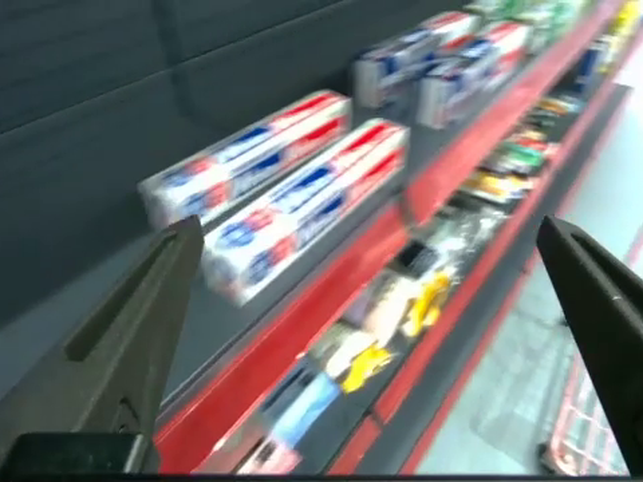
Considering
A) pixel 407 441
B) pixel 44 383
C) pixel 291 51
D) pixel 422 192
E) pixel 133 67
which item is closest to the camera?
pixel 44 383

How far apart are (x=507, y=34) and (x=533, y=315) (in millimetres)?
1085

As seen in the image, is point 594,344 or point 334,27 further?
point 334,27

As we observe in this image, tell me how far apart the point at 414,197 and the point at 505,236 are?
0.667 metres

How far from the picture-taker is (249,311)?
311mm

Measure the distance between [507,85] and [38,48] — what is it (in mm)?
530

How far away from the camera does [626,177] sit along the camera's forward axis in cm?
186.6

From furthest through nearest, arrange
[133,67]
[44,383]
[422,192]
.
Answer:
[133,67]
[422,192]
[44,383]

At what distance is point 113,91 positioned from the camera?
50.9 cm

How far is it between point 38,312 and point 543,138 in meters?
1.271

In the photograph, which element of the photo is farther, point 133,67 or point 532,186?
point 532,186

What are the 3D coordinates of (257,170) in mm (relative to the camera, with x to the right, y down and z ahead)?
(-56, -63, 403)

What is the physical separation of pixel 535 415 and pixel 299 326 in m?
1.118

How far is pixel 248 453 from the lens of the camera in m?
0.611

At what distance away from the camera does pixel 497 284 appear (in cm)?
132.7

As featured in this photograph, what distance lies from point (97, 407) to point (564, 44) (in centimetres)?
83.1

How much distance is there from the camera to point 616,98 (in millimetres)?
2010

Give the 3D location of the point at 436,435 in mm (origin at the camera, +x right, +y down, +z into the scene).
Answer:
(303, 512, 1138)

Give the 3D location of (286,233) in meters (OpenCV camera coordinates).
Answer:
(-0.024, -0.005, 0.320)

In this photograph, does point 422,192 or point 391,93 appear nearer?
point 422,192

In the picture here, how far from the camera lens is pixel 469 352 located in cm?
117.8

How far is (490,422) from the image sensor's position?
1.162 meters

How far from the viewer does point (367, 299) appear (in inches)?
30.21
